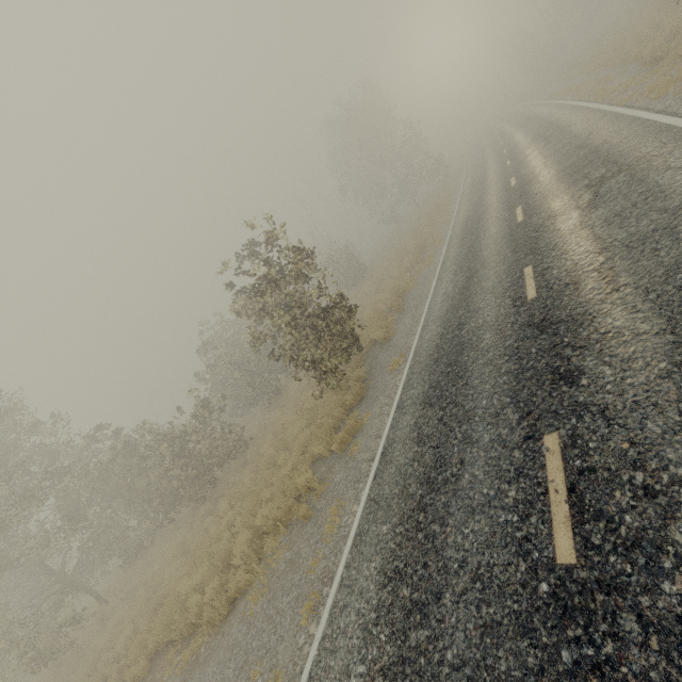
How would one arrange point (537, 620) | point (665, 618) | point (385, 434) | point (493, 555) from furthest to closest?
1. point (385, 434)
2. point (493, 555)
3. point (537, 620)
4. point (665, 618)

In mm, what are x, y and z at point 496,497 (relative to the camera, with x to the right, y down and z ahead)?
(1884, 1897, 4145)

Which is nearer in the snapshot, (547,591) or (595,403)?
(547,591)

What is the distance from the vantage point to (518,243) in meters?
9.32

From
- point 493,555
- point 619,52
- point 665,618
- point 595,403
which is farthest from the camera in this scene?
point 619,52

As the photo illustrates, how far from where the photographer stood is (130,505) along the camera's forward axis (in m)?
18.2

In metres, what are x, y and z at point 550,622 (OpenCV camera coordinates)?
(1.76, 2.37, 2.86)

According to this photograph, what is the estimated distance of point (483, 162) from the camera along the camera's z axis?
26.5 m

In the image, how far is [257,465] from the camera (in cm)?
1414

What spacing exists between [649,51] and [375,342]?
1459 centimetres

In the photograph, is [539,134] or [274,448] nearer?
[274,448]

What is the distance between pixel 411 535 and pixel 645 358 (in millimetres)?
3673

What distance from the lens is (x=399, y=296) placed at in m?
16.5

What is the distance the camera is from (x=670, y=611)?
2400 mm

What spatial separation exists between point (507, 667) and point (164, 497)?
1685cm

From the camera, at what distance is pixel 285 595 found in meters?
6.46

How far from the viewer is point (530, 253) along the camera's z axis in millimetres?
8312

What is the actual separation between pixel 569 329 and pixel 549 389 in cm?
121

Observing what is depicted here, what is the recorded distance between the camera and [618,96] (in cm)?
1291

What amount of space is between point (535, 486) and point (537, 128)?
74.8 feet

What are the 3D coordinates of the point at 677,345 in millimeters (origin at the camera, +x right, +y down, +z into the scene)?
(3730, 53, 3783)

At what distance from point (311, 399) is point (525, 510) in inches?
440

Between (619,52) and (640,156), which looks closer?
(640,156)
